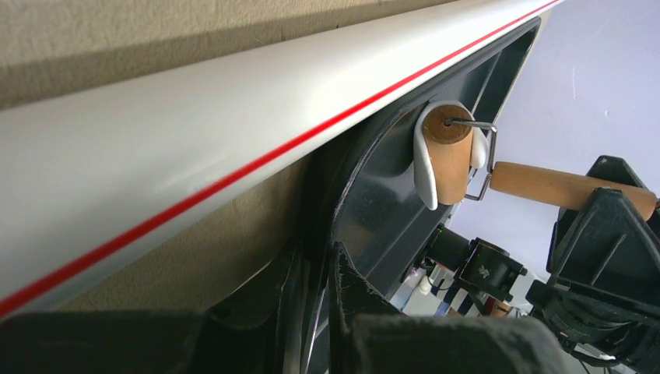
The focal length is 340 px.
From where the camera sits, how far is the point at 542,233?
79.5 centimetres

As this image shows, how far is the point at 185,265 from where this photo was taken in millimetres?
99

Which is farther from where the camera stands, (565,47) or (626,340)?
(565,47)

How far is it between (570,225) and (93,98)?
291mm

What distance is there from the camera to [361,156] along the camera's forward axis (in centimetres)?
11.2

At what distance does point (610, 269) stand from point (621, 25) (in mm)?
542

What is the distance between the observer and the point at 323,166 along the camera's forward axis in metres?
0.122

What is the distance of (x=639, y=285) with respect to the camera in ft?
0.713

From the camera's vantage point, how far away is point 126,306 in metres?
0.087

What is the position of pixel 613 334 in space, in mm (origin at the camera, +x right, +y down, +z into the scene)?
(251, 130, 298)

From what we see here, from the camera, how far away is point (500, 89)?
325 millimetres

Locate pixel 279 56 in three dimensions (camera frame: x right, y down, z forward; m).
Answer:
(-0.012, -0.028, 0.071)

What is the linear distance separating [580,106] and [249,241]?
0.734 m

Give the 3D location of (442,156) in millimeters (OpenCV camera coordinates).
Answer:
(70, -22, 218)

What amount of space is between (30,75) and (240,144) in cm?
3.1

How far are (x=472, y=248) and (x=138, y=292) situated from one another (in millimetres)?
527

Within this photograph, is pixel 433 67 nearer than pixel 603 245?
Yes

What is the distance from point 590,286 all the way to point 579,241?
0.037 metres

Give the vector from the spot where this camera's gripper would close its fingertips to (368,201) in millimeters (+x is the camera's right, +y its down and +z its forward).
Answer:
(28, -18, 50)

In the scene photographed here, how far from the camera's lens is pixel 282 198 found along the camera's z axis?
0.411ft

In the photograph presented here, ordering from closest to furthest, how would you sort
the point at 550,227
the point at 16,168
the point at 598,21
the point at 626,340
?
the point at 16,168, the point at 626,340, the point at 598,21, the point at 550,227

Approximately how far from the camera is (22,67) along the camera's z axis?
4.8 centimetres

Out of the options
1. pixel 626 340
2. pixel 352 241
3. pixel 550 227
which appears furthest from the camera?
pixel 550 227

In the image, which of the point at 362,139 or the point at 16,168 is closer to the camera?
the point at 16,168

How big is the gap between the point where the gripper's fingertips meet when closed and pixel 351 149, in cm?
5.3

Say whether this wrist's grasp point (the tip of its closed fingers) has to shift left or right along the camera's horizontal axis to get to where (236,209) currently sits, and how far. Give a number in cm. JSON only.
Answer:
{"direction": "left", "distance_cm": 2.3}

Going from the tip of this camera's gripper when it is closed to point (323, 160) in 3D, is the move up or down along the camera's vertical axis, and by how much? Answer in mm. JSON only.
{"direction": "up", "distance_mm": 35}
